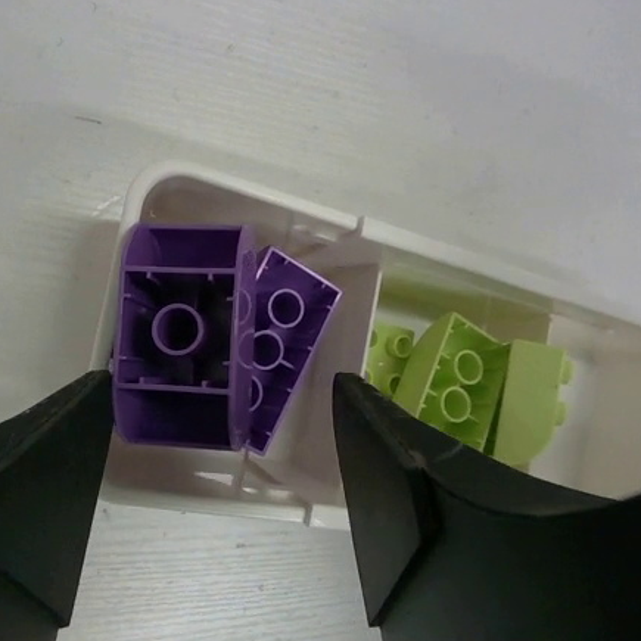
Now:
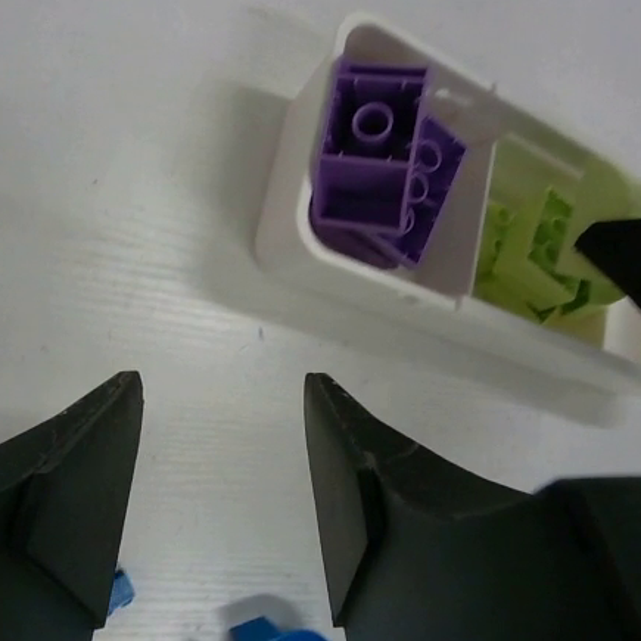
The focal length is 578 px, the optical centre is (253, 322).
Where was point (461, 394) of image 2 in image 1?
hidden
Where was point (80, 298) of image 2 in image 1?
out of view
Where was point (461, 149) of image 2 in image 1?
[333, 293]
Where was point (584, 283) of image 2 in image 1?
[491, 437]
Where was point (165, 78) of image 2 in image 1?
out of view
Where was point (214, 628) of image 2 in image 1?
out of view
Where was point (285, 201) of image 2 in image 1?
hidden
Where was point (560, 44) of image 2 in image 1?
[498, 94]
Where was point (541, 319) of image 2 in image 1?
hidden
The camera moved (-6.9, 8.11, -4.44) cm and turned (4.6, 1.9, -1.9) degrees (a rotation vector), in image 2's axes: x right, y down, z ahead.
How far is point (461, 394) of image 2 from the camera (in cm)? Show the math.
Same point in image 1: hidden, so can't triangulate
Depth ≈ 29.2 cm
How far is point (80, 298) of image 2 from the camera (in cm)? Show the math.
Same point in image 1: out of view, so can't triangulate
Depth ≈ 22.1 cm
